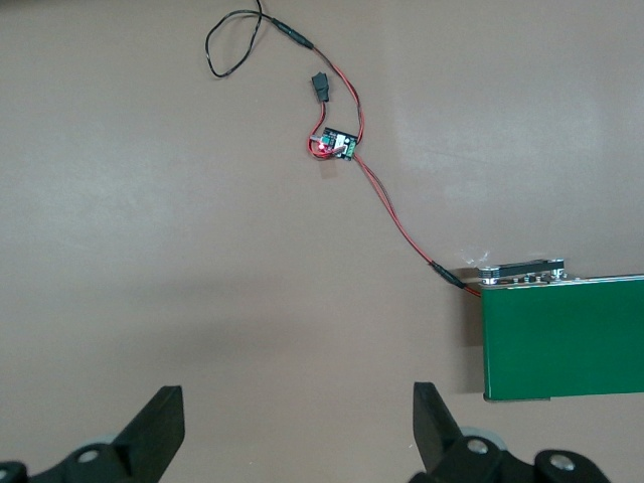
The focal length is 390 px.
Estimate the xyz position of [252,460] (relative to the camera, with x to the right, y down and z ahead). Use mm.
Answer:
(-115, 338, 610)

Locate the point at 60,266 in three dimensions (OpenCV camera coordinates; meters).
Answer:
(-0.408, 0.031, 0.597)

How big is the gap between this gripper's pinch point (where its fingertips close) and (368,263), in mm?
418

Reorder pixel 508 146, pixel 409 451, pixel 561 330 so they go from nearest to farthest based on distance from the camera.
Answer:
pixel 561 330
pixel 508 146
pixel 409 451

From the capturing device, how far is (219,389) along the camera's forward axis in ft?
1.974

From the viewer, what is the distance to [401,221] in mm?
567

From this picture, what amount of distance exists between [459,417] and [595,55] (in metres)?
0.551

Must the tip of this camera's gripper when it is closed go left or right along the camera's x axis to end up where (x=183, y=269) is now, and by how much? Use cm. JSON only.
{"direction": "left", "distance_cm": 20.4}

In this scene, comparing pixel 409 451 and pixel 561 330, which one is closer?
pixel 561 330

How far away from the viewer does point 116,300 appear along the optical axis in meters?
0.597

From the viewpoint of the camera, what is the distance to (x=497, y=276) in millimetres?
501

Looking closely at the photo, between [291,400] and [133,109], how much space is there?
49.8 cm

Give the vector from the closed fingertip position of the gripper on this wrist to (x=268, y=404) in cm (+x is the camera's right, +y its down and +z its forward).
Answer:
(-7.8, 18.2, 43.6)

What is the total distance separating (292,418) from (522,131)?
1.782ft

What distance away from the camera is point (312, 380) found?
0.593m

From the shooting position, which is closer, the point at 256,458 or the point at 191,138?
the point at 191,138

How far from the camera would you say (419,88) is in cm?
54.9

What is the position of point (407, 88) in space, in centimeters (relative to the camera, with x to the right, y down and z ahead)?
(11.6, -22.4, 55.0)

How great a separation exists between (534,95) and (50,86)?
0.702 metres

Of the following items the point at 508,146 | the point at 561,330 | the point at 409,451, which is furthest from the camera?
the point at 409,451

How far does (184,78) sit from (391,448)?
24.99 inches

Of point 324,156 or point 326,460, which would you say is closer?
point 324,156

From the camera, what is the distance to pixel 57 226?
1.941 feet

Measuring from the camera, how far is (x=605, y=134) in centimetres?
54.2

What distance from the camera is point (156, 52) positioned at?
1.843 ft

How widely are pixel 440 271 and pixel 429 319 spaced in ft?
0.243

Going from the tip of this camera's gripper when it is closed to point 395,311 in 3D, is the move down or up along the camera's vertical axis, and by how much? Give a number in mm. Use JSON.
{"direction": "down", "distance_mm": 35}
